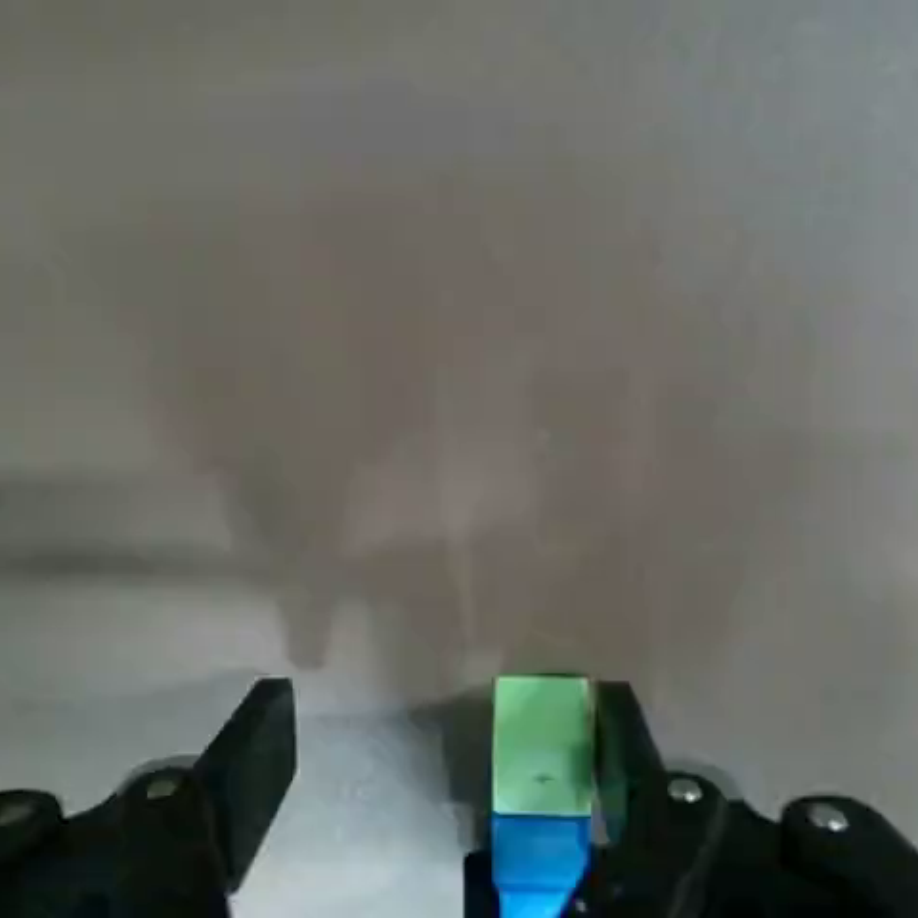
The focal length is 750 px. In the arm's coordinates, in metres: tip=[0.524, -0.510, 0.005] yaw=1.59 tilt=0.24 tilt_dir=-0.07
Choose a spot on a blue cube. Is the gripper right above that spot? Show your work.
Blue cube: pixel (540, 859)
Where the gripper would land: (448, 702)
Gap right in the image: about 0.020 m
Gap up in the image: about -0.023 m
Image right, in the arm's axes = (cos(yaw), sin(yaw)) = (cos(1.59), sin(1.59)) = (-0.019, 1.000)
Image up, in the arm's axes = (-sin(yaw), cos(yaw)) = (-1.000, -0.019)
Move = gap right * image right + gap up * image up = 0.020 * (-0.019, 1.000) + (-0.023) * (-1.000, -0.019) = (0.023, 0.020) m
New position = tip + move = (0.524, -0.510) + (0.023, 0.020) = (0.547, -0.490) m
Length of the move = sqrt(0.023^2 + 0.020^2) = 0.030 m
Lined up (within 0.02 m)? 0.030 >= 0.02, so no
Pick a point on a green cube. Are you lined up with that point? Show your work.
Green cube: pixel (544, 743)
Where the gripper would land: (448, 702)
Gap right in the image: about 0.021 m
Gap up in the image: about -0.003 m
Image right, in the arm's axes = (cos(yaw), sin(yaw)) = (cos(1.59), sin(1.59)) = (-0.019, 1.000)
Image up, in the arm's axes = (-sin(yaw), cos(yaw)) = (-1.000, -0.019)
Move = gap right * image right + gap up * image up = 0.021 * (-0.019, 1.000) + (-0.003) * (-1.000, -0.019) = (0.003, 0.021) m
New position = tip + move = (0.524, -0.510) + (0.003, 0.021) = (0.527, -0.489) m
Length of the move = sqrt(0.003^2 + 0.021^2) = 0.021 m
Lined up (within 0.02 m)? 0.021 >= 0.02, so no
